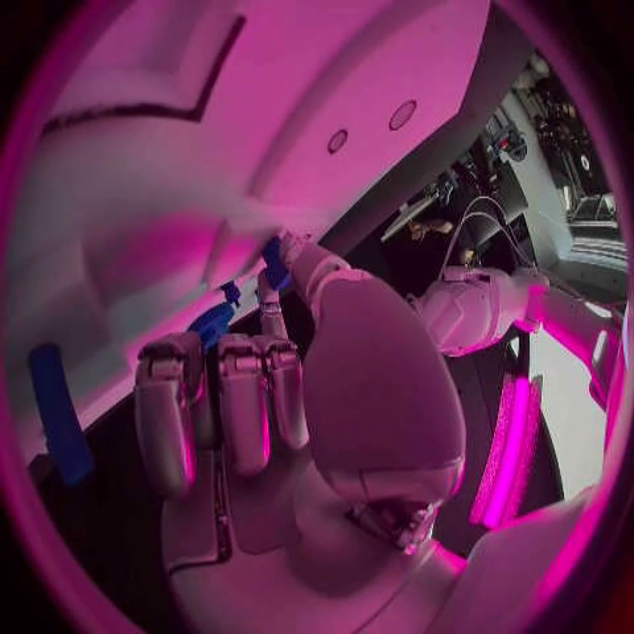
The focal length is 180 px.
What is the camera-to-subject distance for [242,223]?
0.086m

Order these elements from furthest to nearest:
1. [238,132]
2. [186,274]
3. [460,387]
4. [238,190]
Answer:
[460,387]
[186,274]
[238,190]
[238,132]

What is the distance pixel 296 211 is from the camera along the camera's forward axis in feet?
0.378

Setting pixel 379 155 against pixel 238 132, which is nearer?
pixel 238 132

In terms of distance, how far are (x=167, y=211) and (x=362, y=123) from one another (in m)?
0.095

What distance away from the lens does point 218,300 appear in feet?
0.533

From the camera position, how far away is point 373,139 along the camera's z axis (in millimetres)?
85

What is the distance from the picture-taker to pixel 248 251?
0.372 ft

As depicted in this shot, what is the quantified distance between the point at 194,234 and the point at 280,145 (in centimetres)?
5.2

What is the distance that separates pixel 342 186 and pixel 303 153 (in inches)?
2.69

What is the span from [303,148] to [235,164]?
0.096 ft

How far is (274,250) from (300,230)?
0.129 feet

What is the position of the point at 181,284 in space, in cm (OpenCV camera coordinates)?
(-8.2, -1.6, 9.4)

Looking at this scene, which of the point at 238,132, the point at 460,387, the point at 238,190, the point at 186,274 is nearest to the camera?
the point at 238,132

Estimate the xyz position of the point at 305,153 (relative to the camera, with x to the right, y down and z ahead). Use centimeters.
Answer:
(-0.3, -6.0, 6.9)

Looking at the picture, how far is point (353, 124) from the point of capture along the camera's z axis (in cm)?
6.6

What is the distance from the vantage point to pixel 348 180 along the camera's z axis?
0.121 meters

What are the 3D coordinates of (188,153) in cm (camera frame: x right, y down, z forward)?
(-4.0, -4.2, 4.0)

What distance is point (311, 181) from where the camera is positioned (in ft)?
0.304

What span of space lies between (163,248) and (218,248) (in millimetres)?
32

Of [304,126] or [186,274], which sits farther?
[186,274]

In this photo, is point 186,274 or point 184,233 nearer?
point 184,233

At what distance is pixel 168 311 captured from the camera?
103mm
